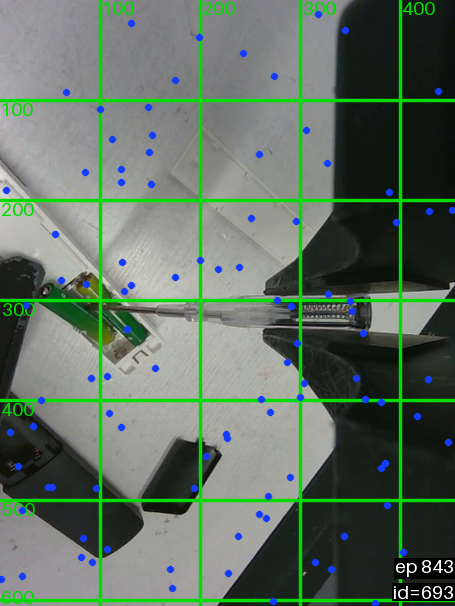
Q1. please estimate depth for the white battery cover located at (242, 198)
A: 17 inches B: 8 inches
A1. B

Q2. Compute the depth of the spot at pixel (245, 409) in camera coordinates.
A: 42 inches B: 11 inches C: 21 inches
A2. B

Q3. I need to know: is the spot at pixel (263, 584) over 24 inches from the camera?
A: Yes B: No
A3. B

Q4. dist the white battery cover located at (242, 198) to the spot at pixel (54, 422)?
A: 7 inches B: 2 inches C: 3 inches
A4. A

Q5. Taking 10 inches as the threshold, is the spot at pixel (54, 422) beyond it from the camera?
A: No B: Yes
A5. A

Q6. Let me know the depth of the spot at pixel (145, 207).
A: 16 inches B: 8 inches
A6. B

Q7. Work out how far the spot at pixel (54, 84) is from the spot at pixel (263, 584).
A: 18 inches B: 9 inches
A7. A

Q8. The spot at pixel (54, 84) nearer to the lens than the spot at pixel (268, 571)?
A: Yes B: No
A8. A

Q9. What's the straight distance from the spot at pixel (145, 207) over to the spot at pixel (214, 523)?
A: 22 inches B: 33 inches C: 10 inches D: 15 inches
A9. C

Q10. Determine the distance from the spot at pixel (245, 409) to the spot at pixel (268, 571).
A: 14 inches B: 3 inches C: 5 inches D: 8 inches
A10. D

